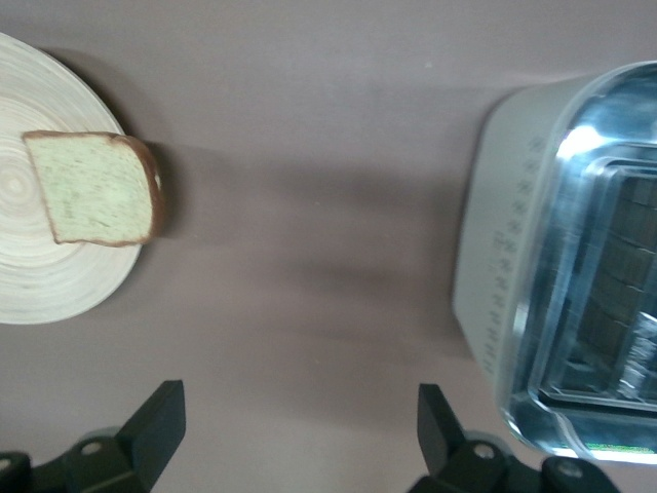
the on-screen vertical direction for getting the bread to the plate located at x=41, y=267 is down
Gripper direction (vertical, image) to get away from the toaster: down.
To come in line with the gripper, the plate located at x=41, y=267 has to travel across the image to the right.
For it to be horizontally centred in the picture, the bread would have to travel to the right.
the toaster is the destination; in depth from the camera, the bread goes closer
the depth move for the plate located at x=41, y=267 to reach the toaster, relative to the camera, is closer
